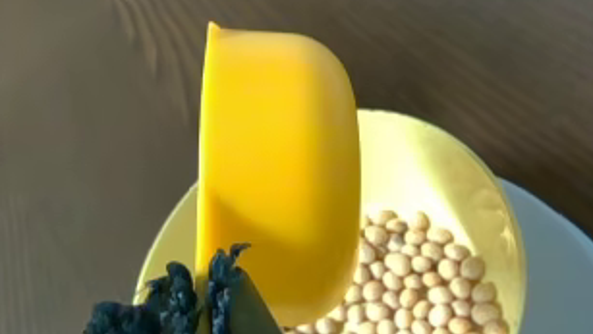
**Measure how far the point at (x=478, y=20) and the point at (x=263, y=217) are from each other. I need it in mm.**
I get 265 millimeters.

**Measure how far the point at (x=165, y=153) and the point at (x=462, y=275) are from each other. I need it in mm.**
I get 220 millimeters.

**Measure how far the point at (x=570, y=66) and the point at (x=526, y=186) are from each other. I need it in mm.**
I get 65 millimeters.

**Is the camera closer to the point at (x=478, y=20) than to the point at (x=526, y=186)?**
No

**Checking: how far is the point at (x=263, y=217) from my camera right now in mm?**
It's roughly 109 millimeters from the lens.

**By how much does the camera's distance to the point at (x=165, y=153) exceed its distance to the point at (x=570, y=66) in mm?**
Looks like 84 millimeters.

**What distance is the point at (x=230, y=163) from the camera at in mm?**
The point at (x=230, y=163) sits about 108 millimeters away.

